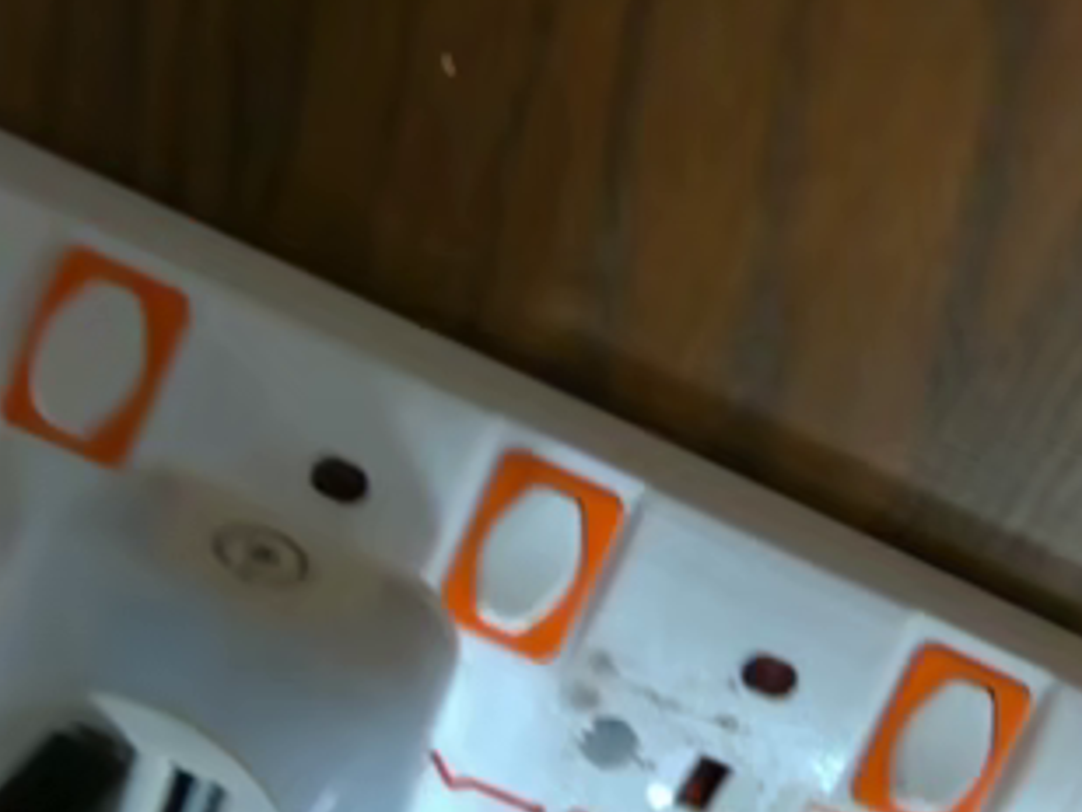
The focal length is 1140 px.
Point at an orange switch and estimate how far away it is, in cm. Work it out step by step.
Position in the image: (950, 722)
Edge pixels: (883, 714), (998, 772)
Span in pixels = sqrt((998 - 883)^2 + (772 - 714)^2) = 129 px
Actual span ≈ 1.6 cm
Depth = focal length * actual span / span in pixels = 1140 * 1.6 / 129 = 14.1 cm
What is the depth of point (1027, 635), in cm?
14.0
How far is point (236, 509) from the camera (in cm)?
11.4
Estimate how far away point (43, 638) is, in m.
0.103
